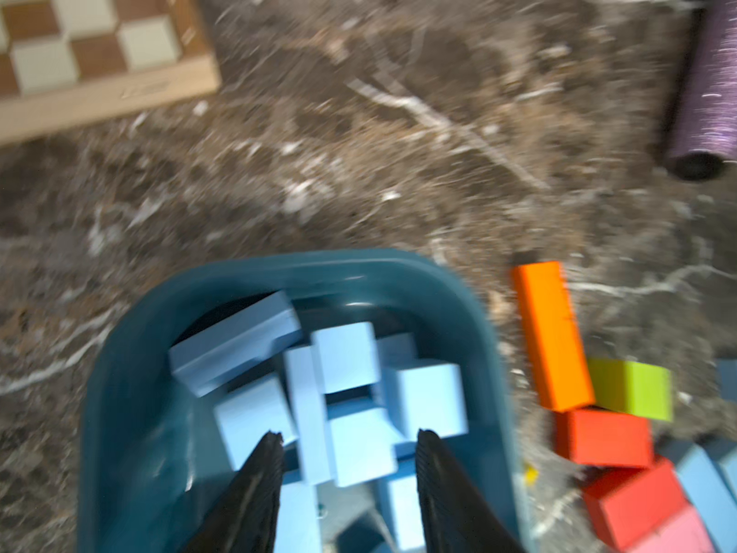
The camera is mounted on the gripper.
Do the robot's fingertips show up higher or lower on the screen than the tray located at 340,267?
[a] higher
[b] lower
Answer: b
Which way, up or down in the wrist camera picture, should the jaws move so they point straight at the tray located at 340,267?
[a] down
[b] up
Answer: b
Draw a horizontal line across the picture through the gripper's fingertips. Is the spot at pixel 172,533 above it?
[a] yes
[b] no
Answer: b
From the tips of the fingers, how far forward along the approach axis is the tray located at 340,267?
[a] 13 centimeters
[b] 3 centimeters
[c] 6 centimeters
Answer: c
